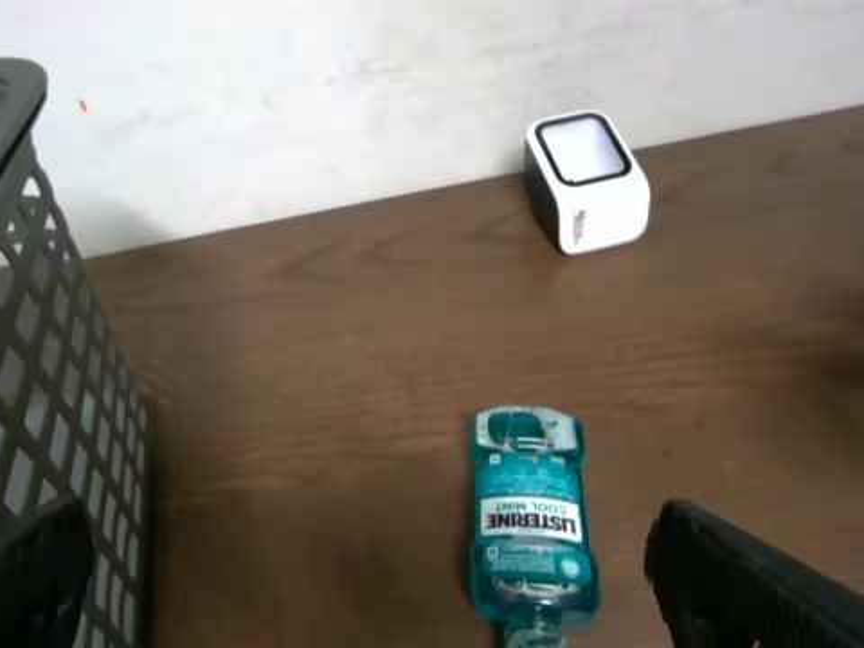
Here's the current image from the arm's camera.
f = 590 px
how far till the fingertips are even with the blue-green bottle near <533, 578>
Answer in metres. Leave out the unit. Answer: 0.153
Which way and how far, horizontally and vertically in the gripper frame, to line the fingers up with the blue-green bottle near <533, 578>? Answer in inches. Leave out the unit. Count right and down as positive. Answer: (3.6, 7.5)
